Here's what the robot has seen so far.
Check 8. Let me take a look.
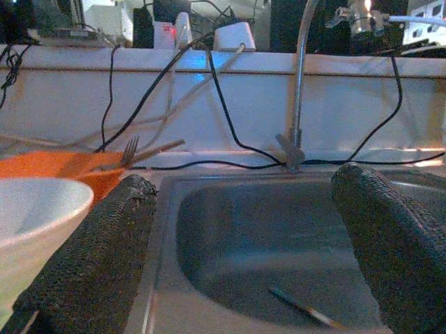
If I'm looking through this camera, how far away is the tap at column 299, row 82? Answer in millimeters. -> 526 mm
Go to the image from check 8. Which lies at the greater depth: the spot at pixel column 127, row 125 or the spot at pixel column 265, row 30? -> the spot at pixel column 265, row 30
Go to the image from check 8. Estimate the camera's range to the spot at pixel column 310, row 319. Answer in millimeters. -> 421 mm
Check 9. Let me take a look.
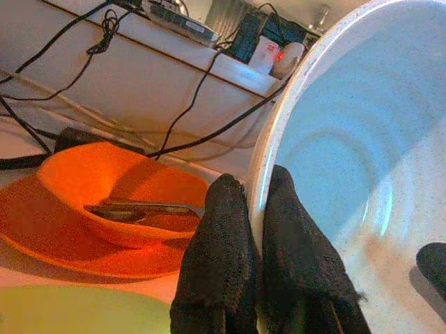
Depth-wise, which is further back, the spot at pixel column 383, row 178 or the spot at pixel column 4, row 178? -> the spot at pixel column 4, row 178
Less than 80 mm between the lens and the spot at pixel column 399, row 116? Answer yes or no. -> no
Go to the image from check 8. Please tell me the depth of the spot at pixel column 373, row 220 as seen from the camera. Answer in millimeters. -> 78 mm
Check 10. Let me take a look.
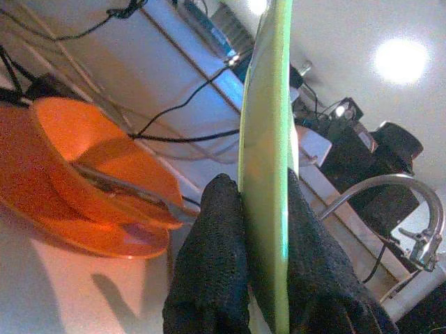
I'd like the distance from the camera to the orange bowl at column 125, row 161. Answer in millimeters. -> 366 mm
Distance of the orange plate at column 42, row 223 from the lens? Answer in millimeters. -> 215 mm
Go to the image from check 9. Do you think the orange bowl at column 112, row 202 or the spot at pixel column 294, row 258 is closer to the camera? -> the spot at pixel column 294, row 258
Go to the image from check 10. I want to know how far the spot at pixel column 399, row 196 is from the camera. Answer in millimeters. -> 669 mm
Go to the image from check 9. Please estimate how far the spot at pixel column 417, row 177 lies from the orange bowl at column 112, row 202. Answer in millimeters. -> 302 mm
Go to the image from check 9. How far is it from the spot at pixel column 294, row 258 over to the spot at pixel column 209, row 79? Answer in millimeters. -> 429 mm
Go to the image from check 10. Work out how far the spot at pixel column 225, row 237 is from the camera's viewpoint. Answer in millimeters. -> 66 mm
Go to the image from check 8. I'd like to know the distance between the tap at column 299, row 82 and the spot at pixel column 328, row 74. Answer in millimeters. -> 82 mm
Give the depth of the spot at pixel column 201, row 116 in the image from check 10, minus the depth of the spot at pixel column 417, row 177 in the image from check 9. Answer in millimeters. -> 322 mm
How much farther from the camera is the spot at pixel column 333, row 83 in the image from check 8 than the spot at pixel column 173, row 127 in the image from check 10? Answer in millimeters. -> 99 mm
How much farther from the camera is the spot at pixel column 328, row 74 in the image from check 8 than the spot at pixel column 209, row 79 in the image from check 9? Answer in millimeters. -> 106 mm
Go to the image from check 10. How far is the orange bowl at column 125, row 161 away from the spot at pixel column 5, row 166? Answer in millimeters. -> 148 mm
